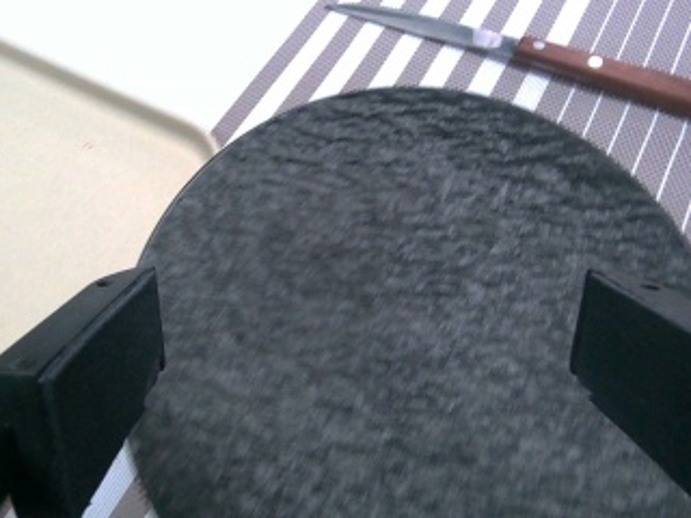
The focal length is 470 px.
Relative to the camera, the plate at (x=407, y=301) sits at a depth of 18.5 centimeters.
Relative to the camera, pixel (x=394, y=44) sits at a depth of 25.4 centimeters.
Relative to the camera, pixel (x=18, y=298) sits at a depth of 19.9 centimeters.
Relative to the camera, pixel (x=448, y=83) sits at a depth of 24.2 centimeters.
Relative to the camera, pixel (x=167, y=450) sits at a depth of 15.5 centimeters.
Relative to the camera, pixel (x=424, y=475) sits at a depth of 16.1 centimeters.
